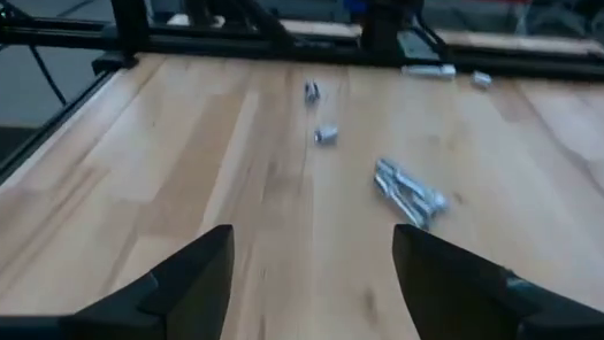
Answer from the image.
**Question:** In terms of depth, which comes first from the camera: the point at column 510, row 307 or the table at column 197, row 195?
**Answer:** The point at column 510, row 307.

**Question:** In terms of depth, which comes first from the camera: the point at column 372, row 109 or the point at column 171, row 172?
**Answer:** The point at column 171, row 172.

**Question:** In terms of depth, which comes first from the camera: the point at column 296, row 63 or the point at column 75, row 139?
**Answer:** The point at column 75, row 139.

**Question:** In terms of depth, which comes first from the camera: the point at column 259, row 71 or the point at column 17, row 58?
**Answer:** The point at column 259, row 71.

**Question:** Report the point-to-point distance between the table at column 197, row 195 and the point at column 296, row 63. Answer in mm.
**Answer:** 301 mm.

